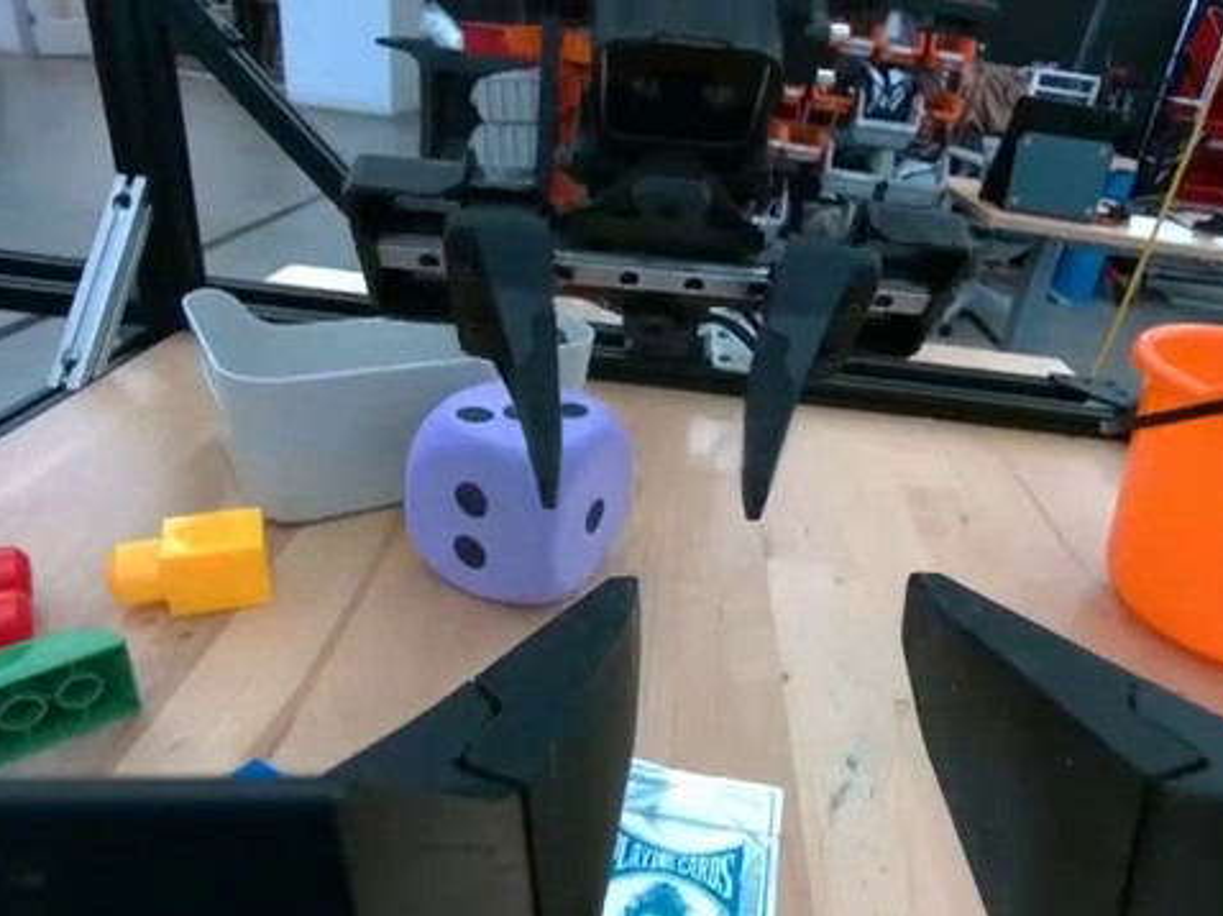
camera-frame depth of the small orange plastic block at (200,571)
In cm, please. 33.6 cm.
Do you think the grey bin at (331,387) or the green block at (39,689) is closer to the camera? The green block.
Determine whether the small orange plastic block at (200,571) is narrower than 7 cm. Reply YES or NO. YES.
